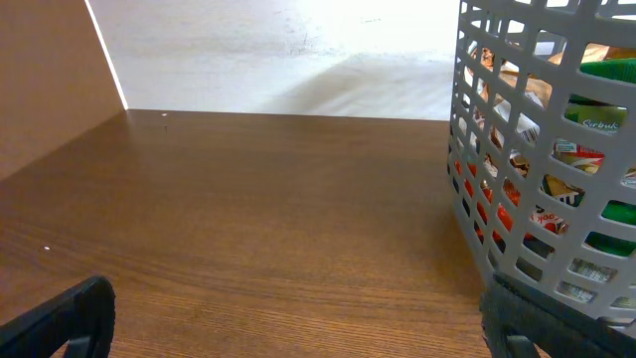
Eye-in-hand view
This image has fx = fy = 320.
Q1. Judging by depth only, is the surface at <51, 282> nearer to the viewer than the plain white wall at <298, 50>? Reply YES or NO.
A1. YES

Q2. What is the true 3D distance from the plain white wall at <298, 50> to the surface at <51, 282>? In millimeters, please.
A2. 480

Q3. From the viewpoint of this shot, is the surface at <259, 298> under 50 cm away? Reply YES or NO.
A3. YES

